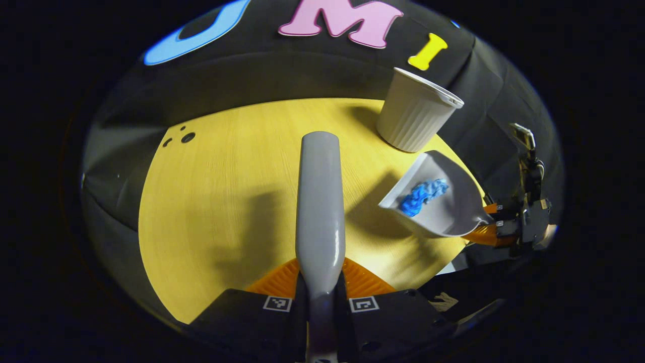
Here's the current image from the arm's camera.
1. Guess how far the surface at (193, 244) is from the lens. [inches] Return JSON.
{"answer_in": 8.9}
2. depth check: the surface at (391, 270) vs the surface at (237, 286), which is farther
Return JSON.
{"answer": "surface at (391, 270)"}
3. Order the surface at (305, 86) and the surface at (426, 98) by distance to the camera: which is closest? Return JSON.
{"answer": "surface at (426, 98)"}
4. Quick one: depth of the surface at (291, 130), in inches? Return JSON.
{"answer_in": 18.3}
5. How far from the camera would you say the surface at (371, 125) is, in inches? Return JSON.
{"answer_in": 21.1}
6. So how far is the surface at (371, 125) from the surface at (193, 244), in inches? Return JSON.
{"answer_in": 25.8}
